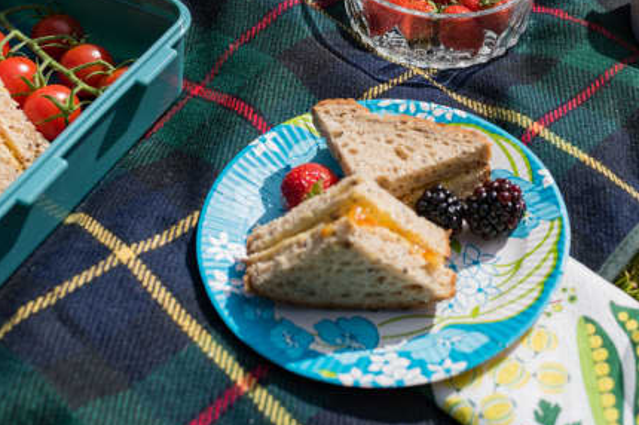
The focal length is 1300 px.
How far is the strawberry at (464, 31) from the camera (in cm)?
71.2
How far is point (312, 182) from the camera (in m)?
0.62
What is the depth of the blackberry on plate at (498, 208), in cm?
61.1
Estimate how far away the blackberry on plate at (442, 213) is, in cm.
61.3
